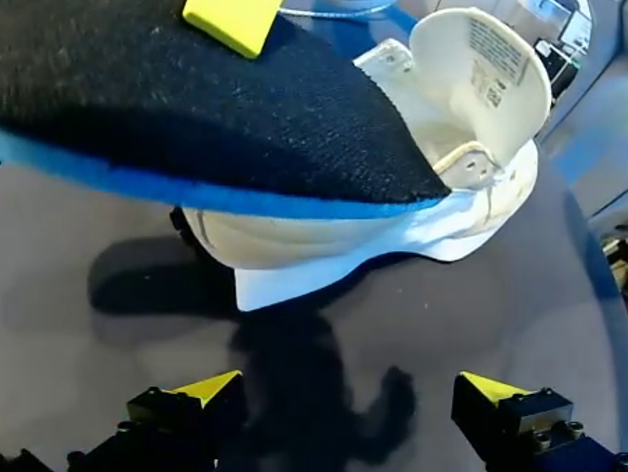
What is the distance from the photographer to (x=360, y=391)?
0.535ft

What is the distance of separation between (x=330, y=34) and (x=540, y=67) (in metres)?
0.373

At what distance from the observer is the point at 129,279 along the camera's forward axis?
0.609 ft

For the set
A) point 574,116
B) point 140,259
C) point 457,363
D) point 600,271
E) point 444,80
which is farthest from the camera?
point 574,116

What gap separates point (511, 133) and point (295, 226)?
11.0 centimetres

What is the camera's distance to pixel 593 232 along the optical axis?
242 millimetres

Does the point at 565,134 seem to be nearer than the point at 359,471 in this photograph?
No

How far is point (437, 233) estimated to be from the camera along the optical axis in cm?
16.6

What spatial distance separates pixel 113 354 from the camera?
16.0 cm

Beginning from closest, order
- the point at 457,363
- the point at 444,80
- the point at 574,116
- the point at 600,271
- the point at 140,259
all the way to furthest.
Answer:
1. the point at 444,80
2. the point at 457,363
3. the point at 140,259
4. the point at 600,271
5. the point at 574,116

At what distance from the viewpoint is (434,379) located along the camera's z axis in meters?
0.168

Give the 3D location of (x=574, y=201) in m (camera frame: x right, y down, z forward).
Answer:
(0.320, -0.054, 0.260)

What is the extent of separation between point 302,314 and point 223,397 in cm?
10.5

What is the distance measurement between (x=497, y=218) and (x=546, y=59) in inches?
97.34

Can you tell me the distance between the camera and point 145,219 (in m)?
0.208

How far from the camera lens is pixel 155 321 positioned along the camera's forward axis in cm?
17.4

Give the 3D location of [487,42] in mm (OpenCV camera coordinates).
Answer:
(75, -93, 97)

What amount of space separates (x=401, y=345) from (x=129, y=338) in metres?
0.188

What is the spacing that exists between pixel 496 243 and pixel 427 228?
0.357 ft

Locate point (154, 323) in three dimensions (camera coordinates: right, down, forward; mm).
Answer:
(-111, 55, 174)

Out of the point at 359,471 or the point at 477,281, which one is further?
the point at 477,281

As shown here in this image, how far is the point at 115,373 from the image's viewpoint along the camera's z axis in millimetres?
154

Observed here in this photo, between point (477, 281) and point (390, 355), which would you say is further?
point (477, 281)
